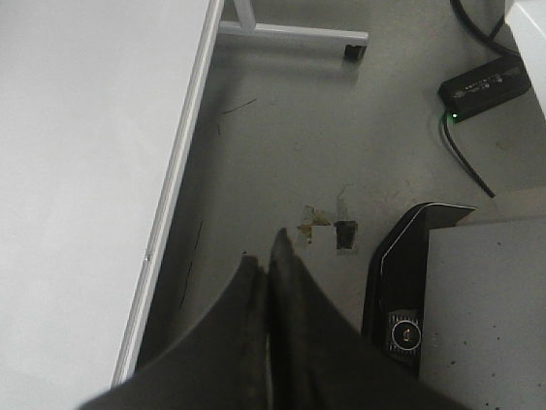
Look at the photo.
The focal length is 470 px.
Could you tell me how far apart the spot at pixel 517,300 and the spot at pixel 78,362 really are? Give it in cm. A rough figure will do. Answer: 47 cm
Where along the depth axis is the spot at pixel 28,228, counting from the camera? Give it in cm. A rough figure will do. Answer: 34 cm
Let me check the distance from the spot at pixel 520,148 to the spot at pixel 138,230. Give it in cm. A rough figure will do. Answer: 94 cm
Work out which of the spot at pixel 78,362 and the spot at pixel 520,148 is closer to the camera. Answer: the spot at pixel 78,362
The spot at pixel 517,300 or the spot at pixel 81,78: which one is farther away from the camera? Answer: the spot at pixel 517,300
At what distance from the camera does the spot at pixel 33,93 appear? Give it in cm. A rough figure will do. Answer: 34 cm
